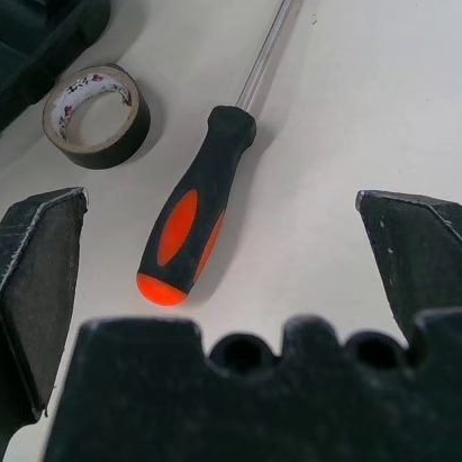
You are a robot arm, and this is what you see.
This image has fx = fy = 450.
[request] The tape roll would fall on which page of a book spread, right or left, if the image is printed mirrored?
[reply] Right
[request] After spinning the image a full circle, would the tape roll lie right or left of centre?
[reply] Left
